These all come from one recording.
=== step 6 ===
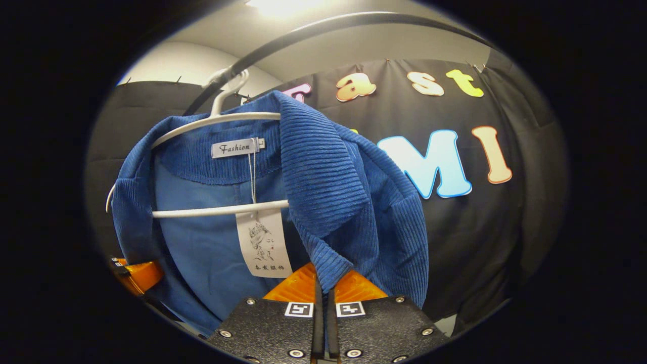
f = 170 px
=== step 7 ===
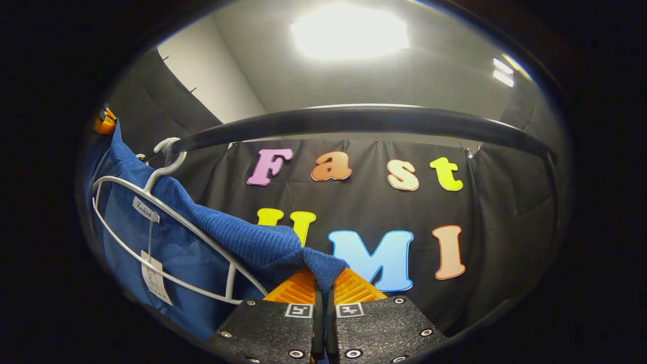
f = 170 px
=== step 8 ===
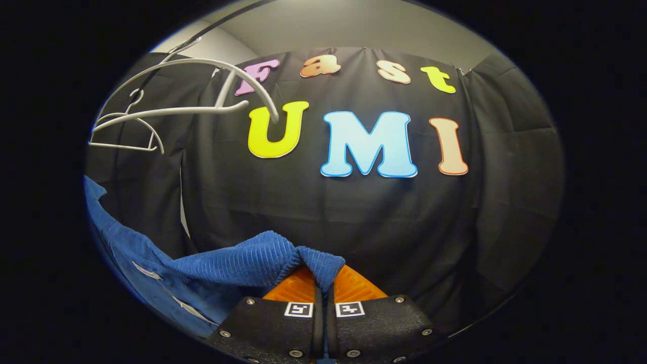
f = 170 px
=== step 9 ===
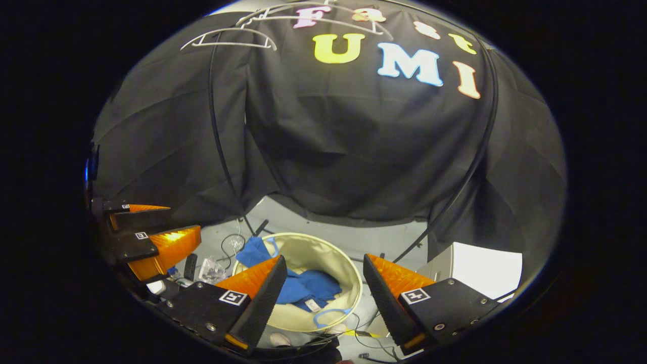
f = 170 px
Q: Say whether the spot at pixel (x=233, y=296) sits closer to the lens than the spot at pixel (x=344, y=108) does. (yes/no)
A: Yes
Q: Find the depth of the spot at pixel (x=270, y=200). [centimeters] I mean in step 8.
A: Approximately 62.3 cm
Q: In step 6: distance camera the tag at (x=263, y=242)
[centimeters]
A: Approximately 13.3 cm
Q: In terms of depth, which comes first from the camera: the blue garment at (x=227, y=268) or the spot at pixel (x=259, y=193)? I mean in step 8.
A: The blue garment at (x=227, y=268)
